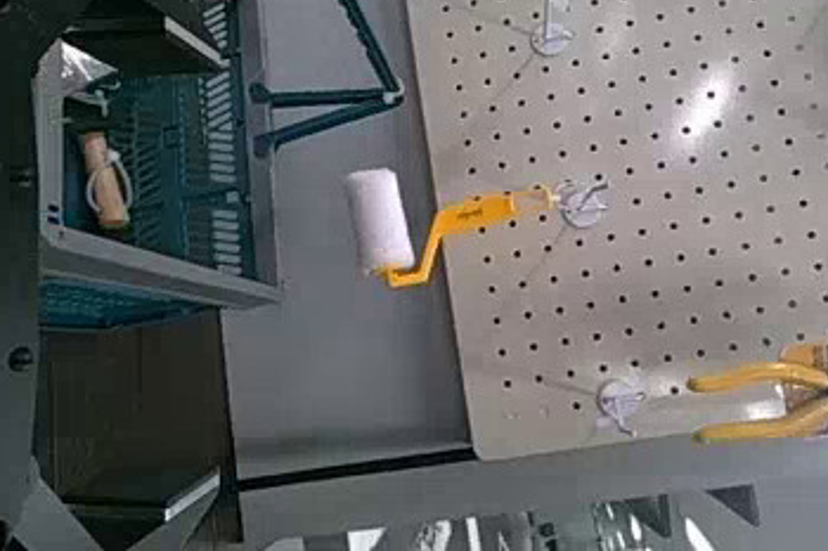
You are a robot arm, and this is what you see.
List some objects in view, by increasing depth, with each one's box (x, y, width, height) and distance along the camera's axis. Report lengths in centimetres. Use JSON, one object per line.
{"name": "yellow paint roller", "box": [345, 168, 213, 121], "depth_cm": 38.7}
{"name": "teal plastic basket", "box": [40, 5, 215, 324], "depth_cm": 40.8}
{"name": "metal pegboard hook", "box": [596, 378, 50, 59], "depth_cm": 45.0}
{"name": "metal pegboard hook", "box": [556, 180, 54, 49], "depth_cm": 47.2}

